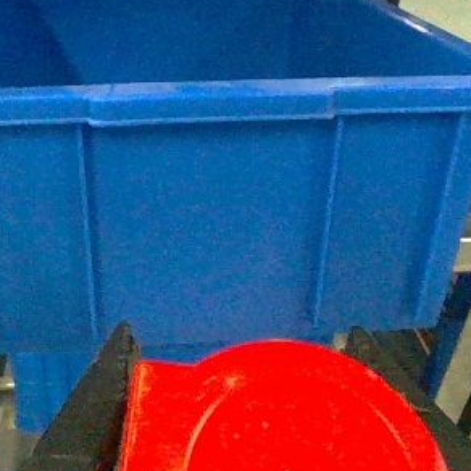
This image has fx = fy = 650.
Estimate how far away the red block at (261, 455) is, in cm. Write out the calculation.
Actual span ≈ 3.2 cm
Opposite edges: (121, 455), (442, 455)
Span in pixels = 442 - 121 = 321 px
Depth = focal length × actual span / span in pixels = 650 × 3.2 / 321 = 6.5 cm
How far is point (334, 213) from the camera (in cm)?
36.4
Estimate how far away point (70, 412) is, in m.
0.08
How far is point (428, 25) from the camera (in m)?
0.46
